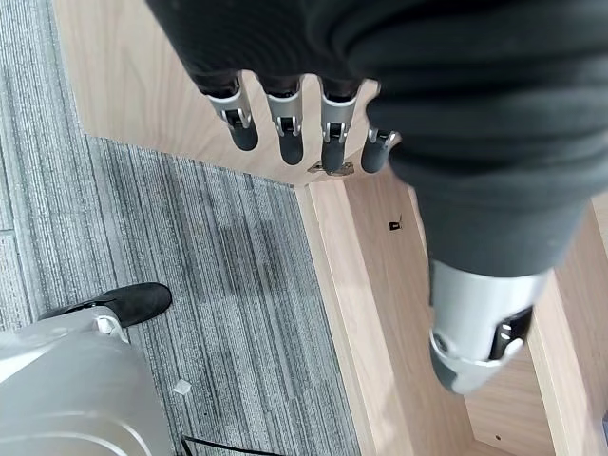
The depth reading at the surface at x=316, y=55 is 70 millimeters.
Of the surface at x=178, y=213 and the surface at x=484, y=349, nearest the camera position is the surface at x=484, y=349.
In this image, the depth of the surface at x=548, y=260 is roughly 63 millimeters.
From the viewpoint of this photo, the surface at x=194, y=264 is 583 millimeters away.
